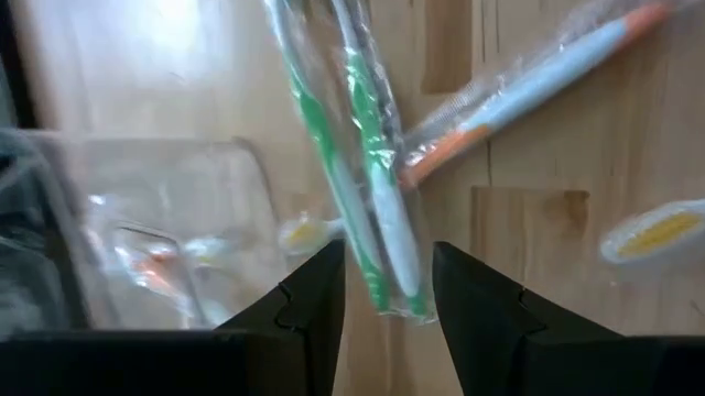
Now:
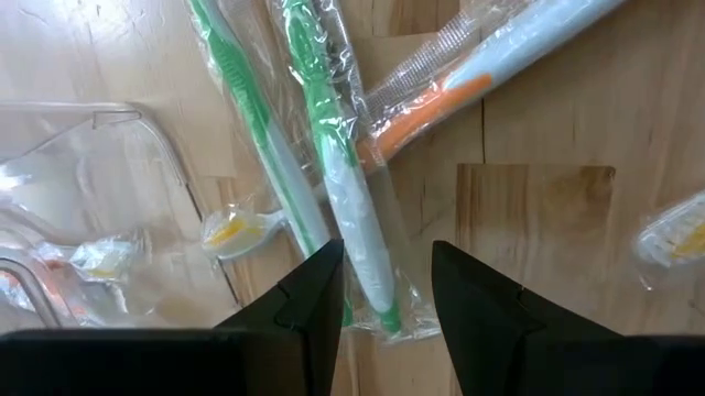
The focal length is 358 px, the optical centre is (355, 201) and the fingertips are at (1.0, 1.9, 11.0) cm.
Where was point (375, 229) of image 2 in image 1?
[407, 234]
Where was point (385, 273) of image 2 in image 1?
[414, 266]
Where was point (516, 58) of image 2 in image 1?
[506, 114]
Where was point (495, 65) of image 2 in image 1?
[491, 118]
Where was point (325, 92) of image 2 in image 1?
[375, 134]
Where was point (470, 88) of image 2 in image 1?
[476, 133]
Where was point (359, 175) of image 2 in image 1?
[397, 192]
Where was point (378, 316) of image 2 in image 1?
[407, 297]
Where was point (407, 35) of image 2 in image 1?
[435, 95]
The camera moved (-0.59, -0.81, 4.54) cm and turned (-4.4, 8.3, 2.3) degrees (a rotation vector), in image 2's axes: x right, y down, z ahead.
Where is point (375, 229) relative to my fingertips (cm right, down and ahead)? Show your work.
In image 1: (407, 234)
Lens distortion: small
With the camera's turn undone = (407, 234) rotated by (4.4, -8.3, -2.3) degrees = (355, 205)
Shift in y = 205 - 229 = -24 px
Pixels from centre = 205 - 201 = 4 px
Depth = (focal length * move down - pixels from centre * move ahead) / shift = (358 * (-0.81) - 4 * 4.54) / (-24) = (-289.98 - 18.16) / (-24) = -308.14 / (-24) = 12.8 cm
Right of the camera = (x - centre x) * depth / focal length = (375 - 355) * 12.8 / 358 = 0.7 cm
Down from the camera = (y - centre y) * depth / focal length = (229 - 201) * 12.8 / 358 = 1.0 cm
Offset = (right, down, depth) - fingertips = (0.7, 1.0, 12.8) - (1.0, 1.9, 11.0) = (-0.3, -0.9, 1.8) cm
Between the fingers? no
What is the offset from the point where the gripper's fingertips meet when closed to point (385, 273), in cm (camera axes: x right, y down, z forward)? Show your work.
In image 1: (414, 266)
Lens distortion: small
With the camera's turn undone = (414, 266) rotated by (4.4, -8.3, -2.3) degrees = (363, 236)
Shift in y = 236 - 273 = -37 px
Pixels from centre = 236 - 201 = 35 px
Depth = (focal length * move down - pixels from centre * move ahead) / shift = (358 * (-0.81) - 35 * 4.54) / (-37) = (-289.98 - 158.9) / (-37) = -448.88 / (-37) = 12.1 cm
Right of the camera = (x - centre x) * depth / focal length = (385 - 355) * 12.1 / 358 = 1.0 cm
Down from the camera = (y - centre y) * depth / focal length = (273 - 201) * 12.1 / 358 = 2.4 cm
Offset = (right, down, depth) - fingertips = (1.0, 2.4, 12.1) - (1.0, 1.9, 11.0) = (0.0, 0.5, 1.1) cm
Between the fingers? maybe
